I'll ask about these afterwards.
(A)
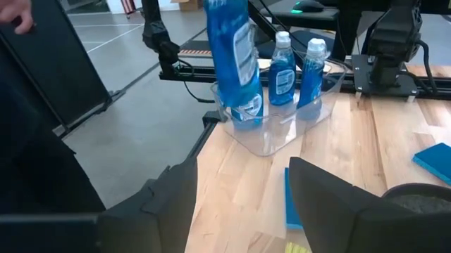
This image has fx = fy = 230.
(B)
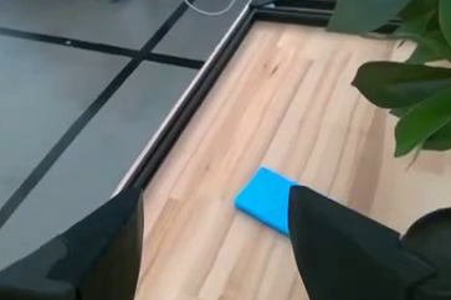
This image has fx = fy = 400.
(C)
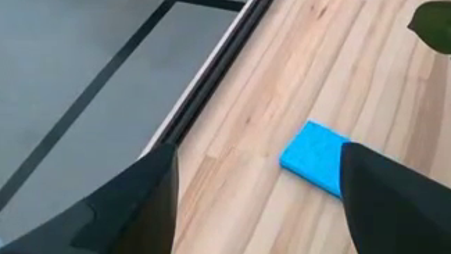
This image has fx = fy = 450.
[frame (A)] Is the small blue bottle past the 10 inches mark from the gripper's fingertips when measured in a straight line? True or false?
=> True
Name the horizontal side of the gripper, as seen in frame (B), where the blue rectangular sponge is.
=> Right
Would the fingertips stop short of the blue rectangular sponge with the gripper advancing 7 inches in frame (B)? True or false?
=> True
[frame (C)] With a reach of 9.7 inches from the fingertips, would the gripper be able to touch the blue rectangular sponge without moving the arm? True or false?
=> False
